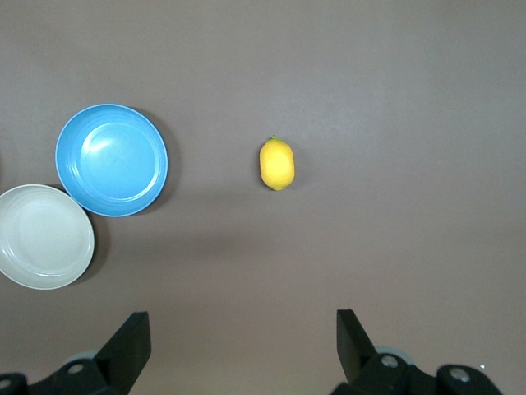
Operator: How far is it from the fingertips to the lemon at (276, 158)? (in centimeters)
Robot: That's about 37.7 cm.
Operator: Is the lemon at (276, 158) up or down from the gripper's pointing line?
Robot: Move up.
